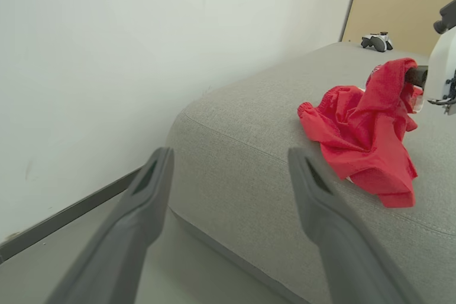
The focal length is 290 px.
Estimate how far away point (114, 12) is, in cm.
61.9
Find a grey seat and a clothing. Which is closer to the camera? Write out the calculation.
Grey seat: at (235, 130), depth ≈ 50.1 cm
Clothing: at (359, 123), depth ≈ 40.0 cm
Compare the depths: 40.0 < 50.1
Closer to the camera: clothing
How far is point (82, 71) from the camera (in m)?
0.609
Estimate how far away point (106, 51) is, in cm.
63.8
